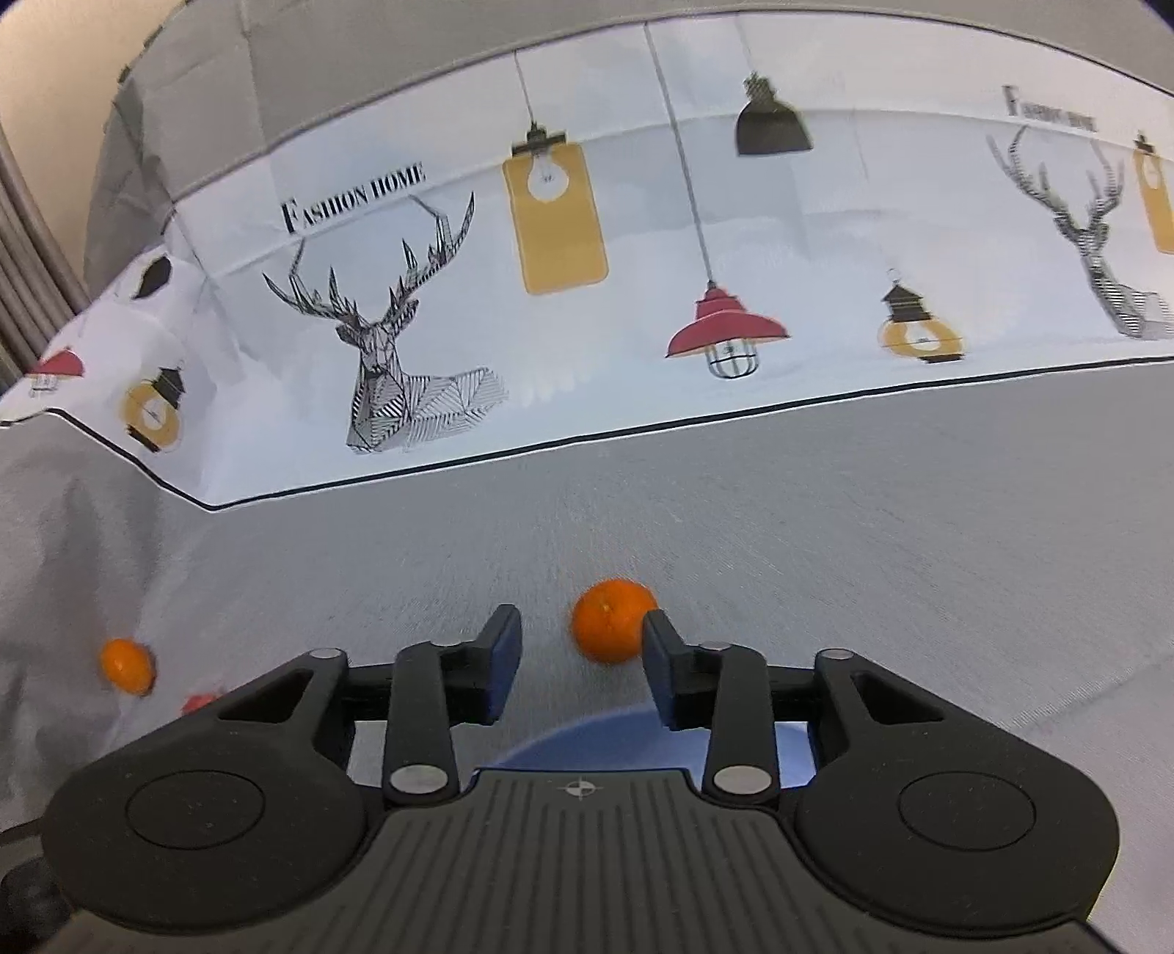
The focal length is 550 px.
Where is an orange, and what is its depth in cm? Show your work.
Location: (609, 614)
Edge pixels: (594, 659), (626, 579)
Size in the image = √((626 − 594)² + (659 − 579)²) = 86 px
Physical size ≈ 3.7 cm
Depth = focal length × physical size / size in the image = 550 × 3.7 / 86 = 23.7 cm
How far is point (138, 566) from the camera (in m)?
0.307
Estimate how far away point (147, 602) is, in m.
0.308
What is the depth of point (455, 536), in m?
0.299
